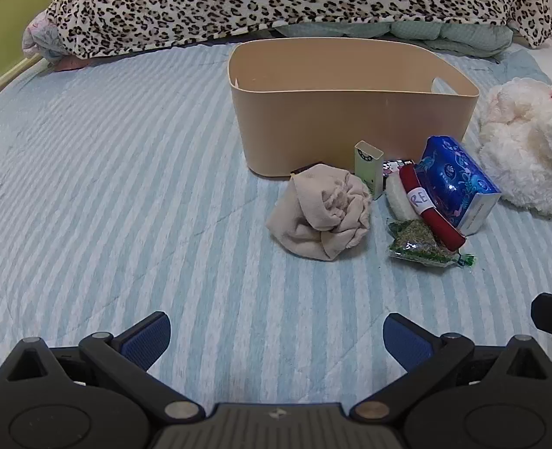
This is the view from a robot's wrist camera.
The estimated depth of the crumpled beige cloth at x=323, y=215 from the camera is 9.9in.
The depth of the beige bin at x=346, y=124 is 12.4in.
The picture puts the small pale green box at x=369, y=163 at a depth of 12.5in.
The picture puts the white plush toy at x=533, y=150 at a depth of 11.6in.
